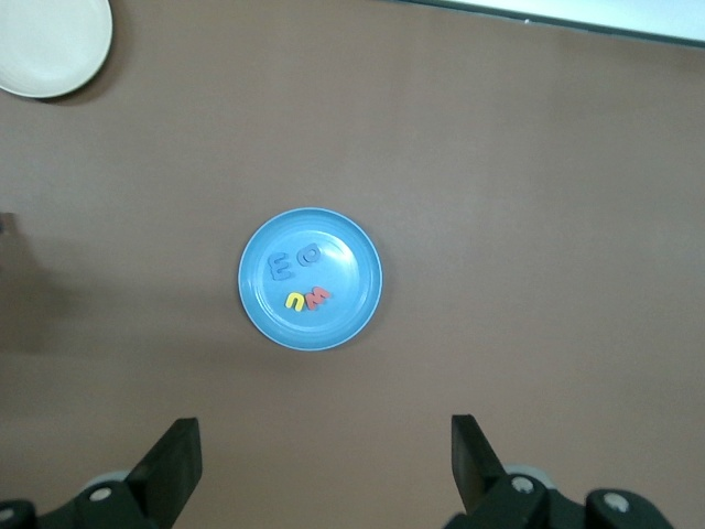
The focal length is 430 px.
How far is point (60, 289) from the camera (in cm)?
59.6
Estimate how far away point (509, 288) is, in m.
0.623
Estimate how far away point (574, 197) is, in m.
0.623
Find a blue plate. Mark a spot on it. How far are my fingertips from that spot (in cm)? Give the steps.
Where the fingertips would meet: at (326, 421), depth: about 16.4 cm
Blue plate: at (310, 276), depth: about 60.4 cm
Ahead = object depth - fingertip depth = 60.4 - 16.4 = 44.0 cm
Right of the fingertips: about -5.2 cm
Down from the fingertips: about -4.6 cm
Distance = sqrt(ahead^2 + right^2 + down^2) = sqrt(44.0^2 + (-5.2)^2 + (-4.6)^2) = 44.5 cm
